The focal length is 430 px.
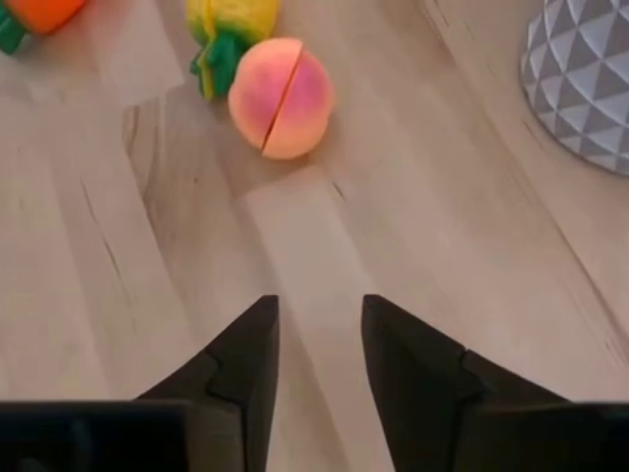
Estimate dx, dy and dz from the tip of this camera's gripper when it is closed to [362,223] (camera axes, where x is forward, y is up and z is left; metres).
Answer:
(0.106, 0.026, -0.020)

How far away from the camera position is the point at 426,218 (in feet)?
0.703

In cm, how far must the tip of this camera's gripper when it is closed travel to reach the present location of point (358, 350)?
9.8

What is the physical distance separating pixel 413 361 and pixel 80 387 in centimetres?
18.9

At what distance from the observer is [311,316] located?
0.205 metres

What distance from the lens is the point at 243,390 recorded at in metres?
0.060

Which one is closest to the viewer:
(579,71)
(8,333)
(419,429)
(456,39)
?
(419,429)

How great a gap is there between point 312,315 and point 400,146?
0.098 metres

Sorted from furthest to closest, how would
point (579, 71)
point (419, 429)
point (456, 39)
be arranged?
point (456, 39) > point (579, 71) > point (419, 429)

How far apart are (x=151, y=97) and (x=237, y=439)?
9.12 inches

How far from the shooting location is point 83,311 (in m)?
0.210

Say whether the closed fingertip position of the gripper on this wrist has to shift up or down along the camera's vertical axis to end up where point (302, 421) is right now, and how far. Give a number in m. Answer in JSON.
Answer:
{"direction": "down", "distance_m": 0.065}

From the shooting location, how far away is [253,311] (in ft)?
0.307

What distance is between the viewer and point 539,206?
213 mm

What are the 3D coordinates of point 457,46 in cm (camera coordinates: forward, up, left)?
(23.9, 10.4, -7.9)

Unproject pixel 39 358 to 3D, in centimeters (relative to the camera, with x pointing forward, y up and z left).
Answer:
(20.4, -6.2, 13.9)

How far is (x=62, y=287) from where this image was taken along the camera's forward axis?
0.214m

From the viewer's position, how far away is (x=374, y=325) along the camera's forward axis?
96mm

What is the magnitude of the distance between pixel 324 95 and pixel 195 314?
0.401 ft

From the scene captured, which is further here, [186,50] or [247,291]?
[186,50]

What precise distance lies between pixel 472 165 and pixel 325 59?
0.100 meters

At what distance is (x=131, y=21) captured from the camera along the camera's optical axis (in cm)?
25.6

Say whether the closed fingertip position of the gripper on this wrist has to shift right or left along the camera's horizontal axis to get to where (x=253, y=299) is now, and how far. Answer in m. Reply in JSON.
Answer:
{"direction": "left", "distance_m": 0.034}

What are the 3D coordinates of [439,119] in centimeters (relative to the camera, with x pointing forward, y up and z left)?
(22.8, 6.1, -6.5)

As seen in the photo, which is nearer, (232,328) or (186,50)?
(232,328)

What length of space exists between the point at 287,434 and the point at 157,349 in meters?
0.074
